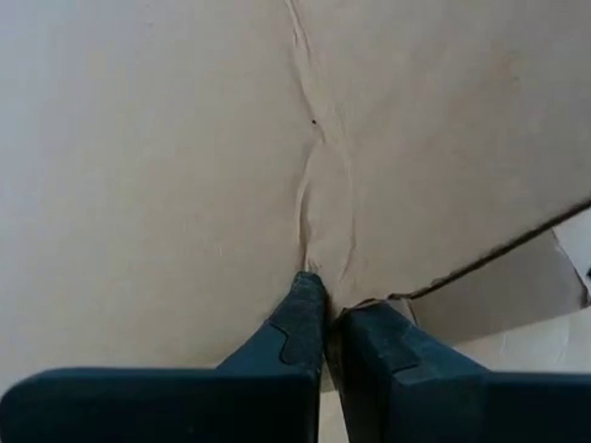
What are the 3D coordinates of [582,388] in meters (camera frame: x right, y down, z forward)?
(0.025, 0.015, 0.036)

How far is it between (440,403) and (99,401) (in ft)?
0.105

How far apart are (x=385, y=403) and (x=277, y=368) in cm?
1.6

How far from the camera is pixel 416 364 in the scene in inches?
2.40

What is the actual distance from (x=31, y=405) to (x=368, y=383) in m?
0.044

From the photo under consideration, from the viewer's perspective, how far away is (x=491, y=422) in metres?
0.036

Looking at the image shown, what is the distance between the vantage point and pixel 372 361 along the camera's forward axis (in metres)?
0.063

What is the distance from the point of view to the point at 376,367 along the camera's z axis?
0.202 feet

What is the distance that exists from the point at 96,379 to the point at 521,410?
3.8 cm

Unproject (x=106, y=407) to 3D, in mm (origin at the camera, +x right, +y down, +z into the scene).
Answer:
(-17, 17, 34)

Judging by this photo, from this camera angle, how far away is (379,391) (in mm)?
57

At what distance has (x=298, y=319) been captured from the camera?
0.076 meters

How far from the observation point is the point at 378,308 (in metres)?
0.083

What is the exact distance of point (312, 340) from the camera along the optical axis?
0.227ft

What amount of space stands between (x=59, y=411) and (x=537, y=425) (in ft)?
0.141

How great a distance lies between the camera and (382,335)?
71 mm

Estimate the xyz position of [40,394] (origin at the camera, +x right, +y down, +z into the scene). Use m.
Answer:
(-0.023, 0.015, 0.034)
